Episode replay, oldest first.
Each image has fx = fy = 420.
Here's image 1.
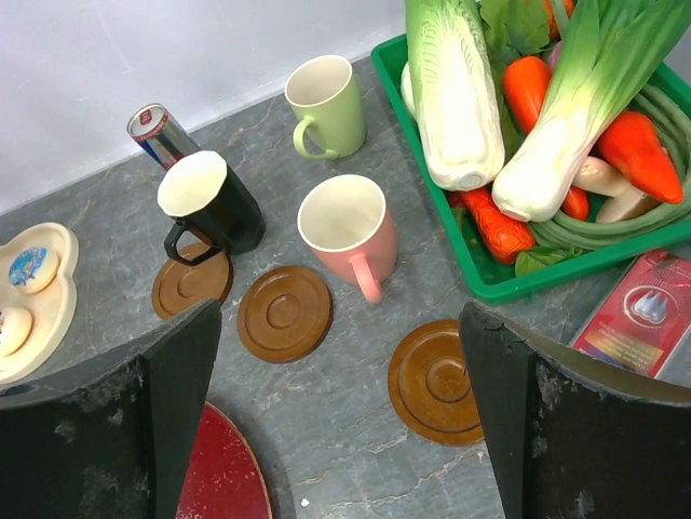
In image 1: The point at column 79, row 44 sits fifty-seven centimetres from the camera.
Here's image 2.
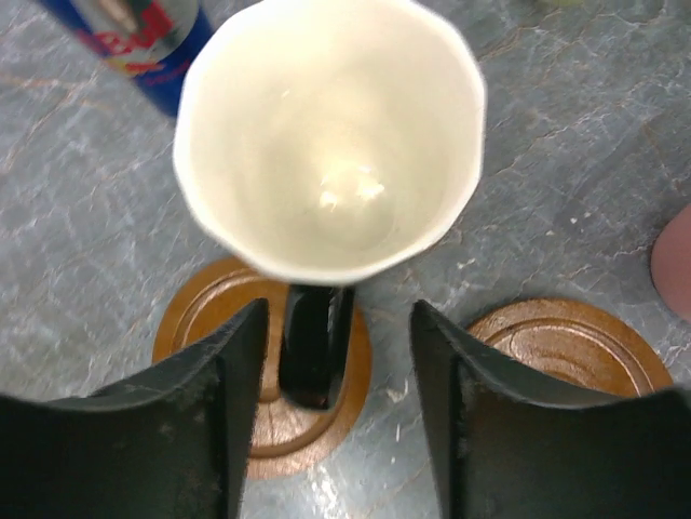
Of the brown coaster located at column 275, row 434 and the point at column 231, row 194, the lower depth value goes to the point at column 231, row 194.
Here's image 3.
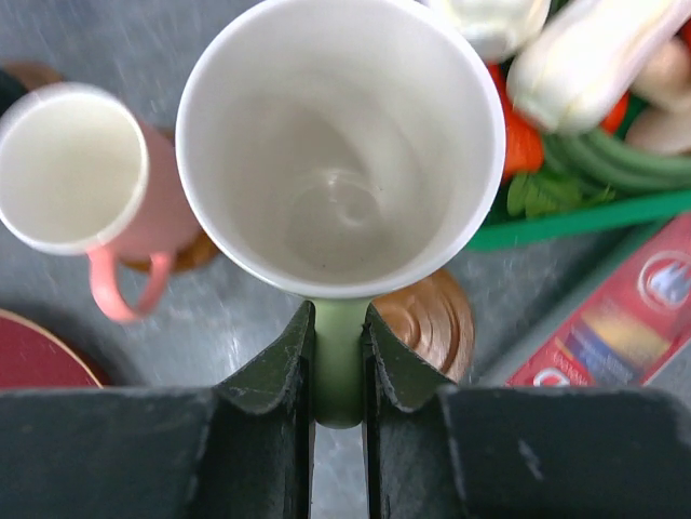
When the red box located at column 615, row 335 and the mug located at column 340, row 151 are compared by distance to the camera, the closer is the mug.
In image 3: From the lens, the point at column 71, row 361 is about thirty centimetres away.
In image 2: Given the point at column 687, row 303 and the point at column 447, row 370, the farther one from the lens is the point at column 687, row 303.
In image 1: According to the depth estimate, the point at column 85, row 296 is fifty-eight centimetres from the camera.
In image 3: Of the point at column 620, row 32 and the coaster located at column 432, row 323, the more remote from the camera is the coaster located at column 432, row 323.
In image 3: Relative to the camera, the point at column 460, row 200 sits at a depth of eleven centimetres.
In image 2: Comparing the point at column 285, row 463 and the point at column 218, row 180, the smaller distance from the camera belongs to the point at column 218, row 180.
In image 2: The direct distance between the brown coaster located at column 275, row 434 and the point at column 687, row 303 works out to twenty centimetres.
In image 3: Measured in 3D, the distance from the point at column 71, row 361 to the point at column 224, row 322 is eleven centimetres.
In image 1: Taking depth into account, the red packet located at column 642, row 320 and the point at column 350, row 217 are twenty-six centimetres apart.
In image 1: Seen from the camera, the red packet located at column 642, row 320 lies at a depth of thirty-two centimetres.
